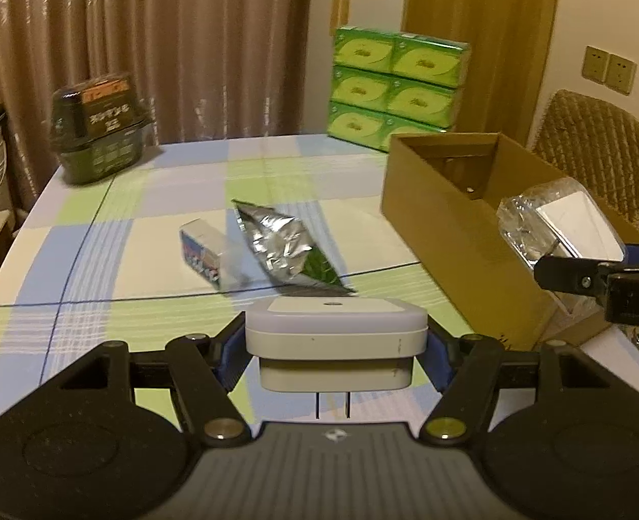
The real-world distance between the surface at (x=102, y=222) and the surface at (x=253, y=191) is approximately 0.25 m.
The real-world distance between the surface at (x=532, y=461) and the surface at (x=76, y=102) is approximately 0.68 m.
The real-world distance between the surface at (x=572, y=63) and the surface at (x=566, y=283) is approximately 0.99 m.
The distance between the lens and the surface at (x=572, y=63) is 0.76 m.
